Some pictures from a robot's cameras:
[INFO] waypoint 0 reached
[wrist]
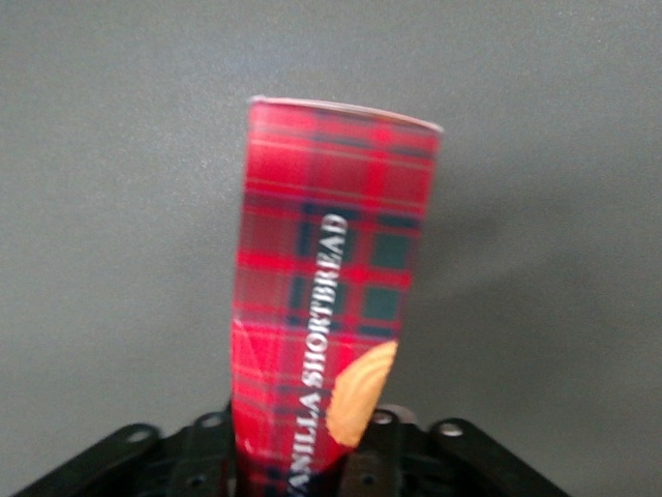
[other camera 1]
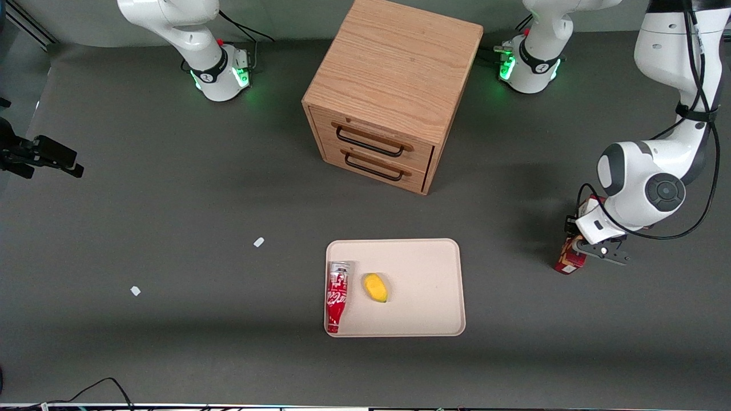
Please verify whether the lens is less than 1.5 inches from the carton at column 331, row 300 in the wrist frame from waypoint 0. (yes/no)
No.
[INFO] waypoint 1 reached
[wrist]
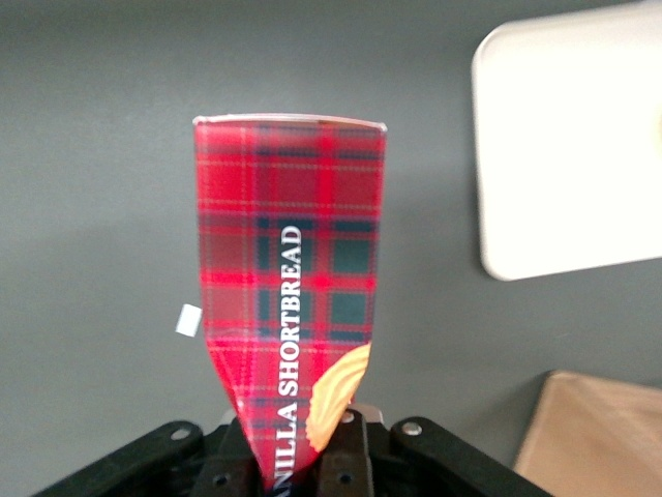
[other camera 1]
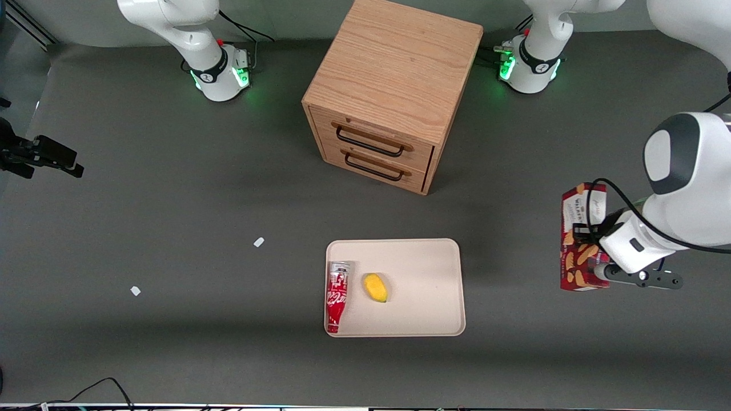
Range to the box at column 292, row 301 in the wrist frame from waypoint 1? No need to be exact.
Around 3 inches.
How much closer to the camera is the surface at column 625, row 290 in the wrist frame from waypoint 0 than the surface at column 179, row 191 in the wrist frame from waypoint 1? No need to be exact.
9 inches.
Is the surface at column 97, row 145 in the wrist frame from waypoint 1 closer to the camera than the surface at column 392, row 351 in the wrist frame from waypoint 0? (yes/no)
No.
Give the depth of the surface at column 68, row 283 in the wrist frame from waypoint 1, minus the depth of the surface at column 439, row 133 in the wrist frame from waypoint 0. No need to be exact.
10 inches.
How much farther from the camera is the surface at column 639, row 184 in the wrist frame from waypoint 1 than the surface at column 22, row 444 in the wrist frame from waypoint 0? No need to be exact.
9 inches.
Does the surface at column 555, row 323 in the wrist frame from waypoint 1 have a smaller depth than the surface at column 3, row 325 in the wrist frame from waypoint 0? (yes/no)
No.
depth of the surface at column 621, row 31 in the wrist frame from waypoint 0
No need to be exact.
Around 7 inches.
